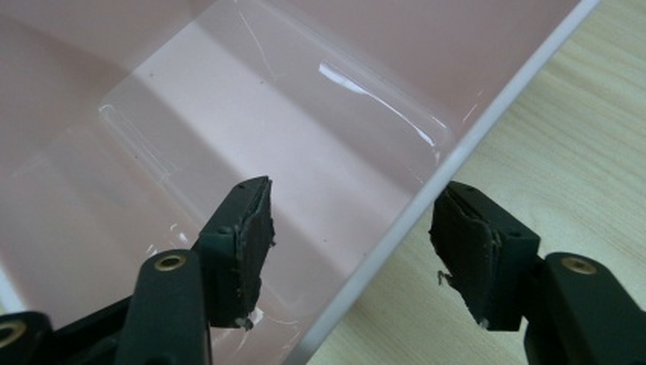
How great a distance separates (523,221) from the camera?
0.580ft

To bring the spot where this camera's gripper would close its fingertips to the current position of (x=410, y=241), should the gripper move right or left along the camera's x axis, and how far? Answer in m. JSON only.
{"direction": "right", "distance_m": 0.039}

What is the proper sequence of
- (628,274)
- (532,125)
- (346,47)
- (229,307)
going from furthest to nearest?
(346,47)
(532,125)
(628,274)
(229,307)

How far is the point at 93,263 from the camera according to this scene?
19.5 centimetres

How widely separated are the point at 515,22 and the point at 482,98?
2.40 inches

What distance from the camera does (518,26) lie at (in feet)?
0.695

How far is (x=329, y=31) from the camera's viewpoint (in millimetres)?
225

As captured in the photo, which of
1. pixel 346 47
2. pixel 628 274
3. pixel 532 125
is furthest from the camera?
pixel 346 47

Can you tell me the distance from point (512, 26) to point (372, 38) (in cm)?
9.0

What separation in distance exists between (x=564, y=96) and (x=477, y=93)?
5.0 cm

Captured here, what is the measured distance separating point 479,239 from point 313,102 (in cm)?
15.7

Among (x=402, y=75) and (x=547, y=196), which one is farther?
(x=402, y=75)

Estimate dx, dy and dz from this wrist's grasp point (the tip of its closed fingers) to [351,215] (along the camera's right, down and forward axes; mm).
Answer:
(7, 12, 75)

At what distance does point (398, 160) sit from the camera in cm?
19.4

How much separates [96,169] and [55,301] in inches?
3.23

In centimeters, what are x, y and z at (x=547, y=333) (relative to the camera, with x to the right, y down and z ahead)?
(4.3, 2.9, 6.2)

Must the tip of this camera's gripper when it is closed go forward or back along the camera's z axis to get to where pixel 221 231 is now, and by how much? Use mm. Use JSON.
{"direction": "back", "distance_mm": 41}

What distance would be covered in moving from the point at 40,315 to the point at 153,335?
0.024m

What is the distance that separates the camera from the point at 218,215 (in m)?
0.078

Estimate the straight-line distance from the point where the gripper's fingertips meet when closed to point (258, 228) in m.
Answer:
0.039

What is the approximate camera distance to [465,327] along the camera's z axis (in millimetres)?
163

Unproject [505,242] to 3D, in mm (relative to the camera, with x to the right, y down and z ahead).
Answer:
(38, 13, 68)

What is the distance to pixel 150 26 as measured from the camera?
228mm

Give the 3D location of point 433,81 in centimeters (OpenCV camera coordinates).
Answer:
(7.0, -6.4, 20.9)

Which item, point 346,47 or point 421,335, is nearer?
point 421,335

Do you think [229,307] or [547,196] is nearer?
[229,307]

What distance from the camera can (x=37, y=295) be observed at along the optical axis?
19.3 centimetres
